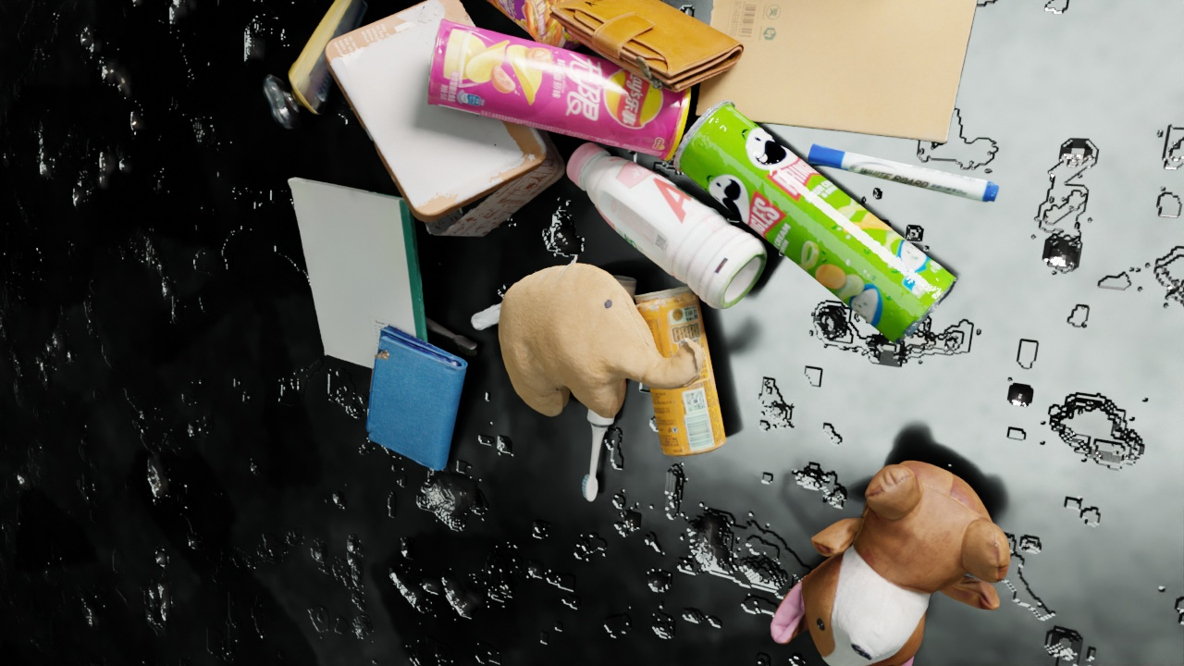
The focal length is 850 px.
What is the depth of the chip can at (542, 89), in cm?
70.8
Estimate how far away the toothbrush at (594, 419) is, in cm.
80.5
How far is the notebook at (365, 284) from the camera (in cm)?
88.2
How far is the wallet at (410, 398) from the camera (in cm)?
88.9
